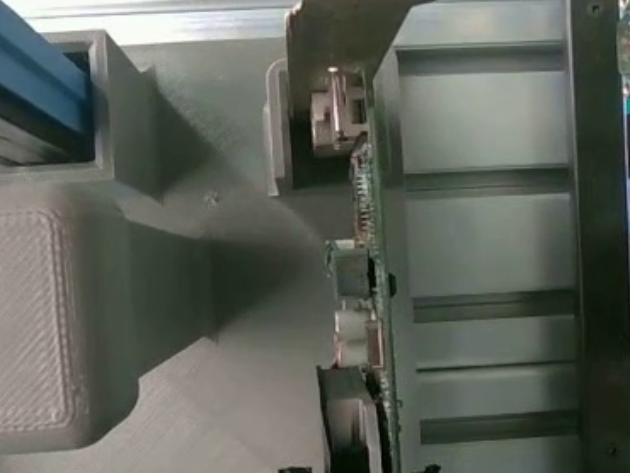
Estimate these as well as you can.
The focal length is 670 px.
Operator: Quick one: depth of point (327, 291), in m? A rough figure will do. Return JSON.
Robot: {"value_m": 0.21}
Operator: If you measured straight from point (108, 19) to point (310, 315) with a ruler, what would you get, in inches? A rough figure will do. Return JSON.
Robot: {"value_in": 4}
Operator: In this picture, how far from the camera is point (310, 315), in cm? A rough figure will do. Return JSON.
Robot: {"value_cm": 21}
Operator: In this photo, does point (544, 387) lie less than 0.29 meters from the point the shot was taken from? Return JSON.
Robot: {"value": true}
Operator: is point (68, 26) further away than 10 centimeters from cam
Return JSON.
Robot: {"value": true}
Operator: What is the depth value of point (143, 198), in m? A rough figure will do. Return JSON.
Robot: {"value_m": 0.20}
